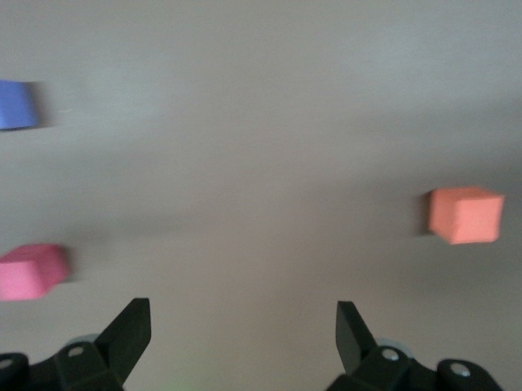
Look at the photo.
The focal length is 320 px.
<question>If you pan a magnifier downward starting at the photo's top edge, which of the purple block at (17, 107) or the pinkish-red block at (33, 268) does it pass over first?
Options: the pinkish-red block | the purple block</question>
<answer>the purple block</answer>
<question>In pixel coordinates where y counts downward from the top row, which of the purple block at (17, 107) or the pinkish-red block at (33, 268) has the smaller y value?
Options: the purple block | the pinkish-red block</question>
<answer>the purple block</answer>
<question>Which direction, left or right, would you tug the purple block at (17, 107) to get it farther from the middle of the image?
Options: right | left</question>
<answer>left</answer>
